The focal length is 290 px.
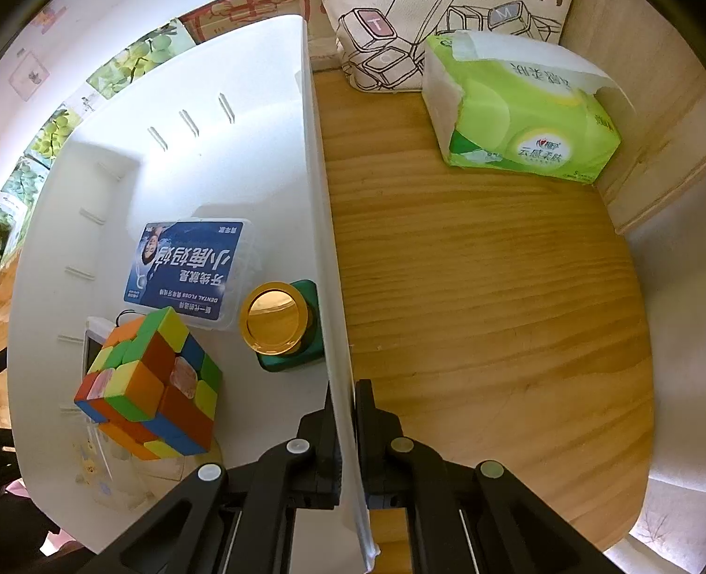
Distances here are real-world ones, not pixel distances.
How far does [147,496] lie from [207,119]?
0.310 m

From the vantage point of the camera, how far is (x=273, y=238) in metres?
0.170

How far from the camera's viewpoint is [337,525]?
0.122 m

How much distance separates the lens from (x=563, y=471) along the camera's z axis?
0.122m

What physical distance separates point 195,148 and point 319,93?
0.400 feet

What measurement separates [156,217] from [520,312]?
0.895 ft

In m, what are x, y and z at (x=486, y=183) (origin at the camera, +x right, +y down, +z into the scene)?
(0.094, -0.074, 0.180)

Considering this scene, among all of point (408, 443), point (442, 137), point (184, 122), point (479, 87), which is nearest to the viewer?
point (408, 443)

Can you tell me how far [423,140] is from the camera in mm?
195

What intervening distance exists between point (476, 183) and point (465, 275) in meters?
0.071

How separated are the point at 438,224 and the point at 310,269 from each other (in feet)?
0.277

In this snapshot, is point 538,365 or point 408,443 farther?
point 538,365

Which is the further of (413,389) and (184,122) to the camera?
(184,122)

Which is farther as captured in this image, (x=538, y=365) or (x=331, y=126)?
(x=331, y=126)

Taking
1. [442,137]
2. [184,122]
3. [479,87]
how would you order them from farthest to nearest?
[184,122], [442,137], [479,87]

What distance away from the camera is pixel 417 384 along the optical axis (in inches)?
5.88

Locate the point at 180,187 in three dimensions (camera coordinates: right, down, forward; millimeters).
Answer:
(-140, -85, 198)

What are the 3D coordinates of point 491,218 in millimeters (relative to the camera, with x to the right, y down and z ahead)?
(91, -47, 172)

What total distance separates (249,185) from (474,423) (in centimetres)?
21.3

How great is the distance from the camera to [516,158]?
163mm

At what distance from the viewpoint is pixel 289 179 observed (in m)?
0.186

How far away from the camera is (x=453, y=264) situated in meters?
0.166

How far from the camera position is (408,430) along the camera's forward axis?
0.469 ft
